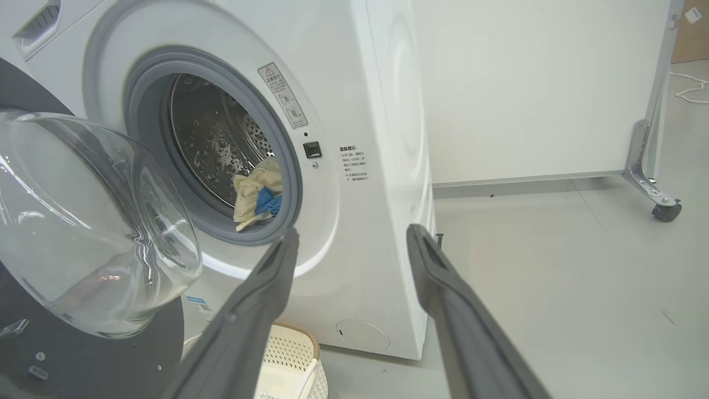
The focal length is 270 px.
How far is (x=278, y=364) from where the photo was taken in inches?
22.57

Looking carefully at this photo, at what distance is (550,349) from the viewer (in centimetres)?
48.9

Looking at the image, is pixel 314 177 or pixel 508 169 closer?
pixel 314 177

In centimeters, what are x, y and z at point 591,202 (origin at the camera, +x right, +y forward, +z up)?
(73.7, 80.8, -2.0)

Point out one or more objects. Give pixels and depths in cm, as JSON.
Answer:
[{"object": "grey gasket", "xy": [292, 182], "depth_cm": 39.1}]

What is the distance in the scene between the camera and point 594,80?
0.678 metres

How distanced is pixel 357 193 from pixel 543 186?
888mm

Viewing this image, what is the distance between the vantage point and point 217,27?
301 mm

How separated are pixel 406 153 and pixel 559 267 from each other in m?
0.525

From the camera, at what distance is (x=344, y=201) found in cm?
35.8

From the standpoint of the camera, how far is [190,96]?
55.1 centimetres

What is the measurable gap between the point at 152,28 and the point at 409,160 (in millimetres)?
391

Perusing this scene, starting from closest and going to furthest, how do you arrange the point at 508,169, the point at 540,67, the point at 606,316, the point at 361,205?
the point at 361,205 → the point at 606,316 → the point at 540,67 → the point at 508,169

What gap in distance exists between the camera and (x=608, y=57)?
0.644m

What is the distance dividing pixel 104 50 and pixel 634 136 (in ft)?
3.920

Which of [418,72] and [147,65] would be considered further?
[418,72]

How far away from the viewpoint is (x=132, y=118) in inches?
16.79

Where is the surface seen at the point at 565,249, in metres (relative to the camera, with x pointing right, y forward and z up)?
(0.554, 0.685, -0.137)
